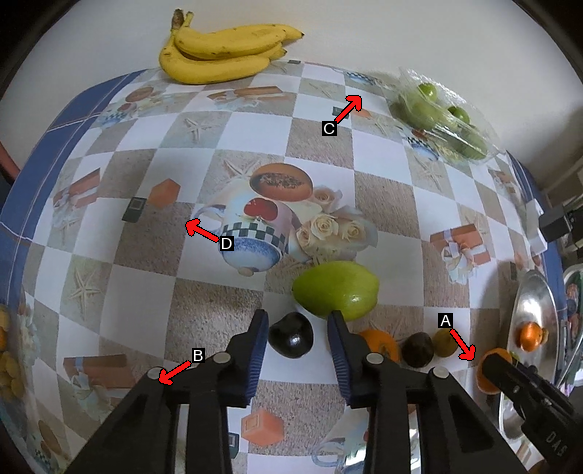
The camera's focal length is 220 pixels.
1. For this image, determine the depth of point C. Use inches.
9.6 inches
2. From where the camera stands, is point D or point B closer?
point B
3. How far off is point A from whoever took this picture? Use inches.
6.0 inches
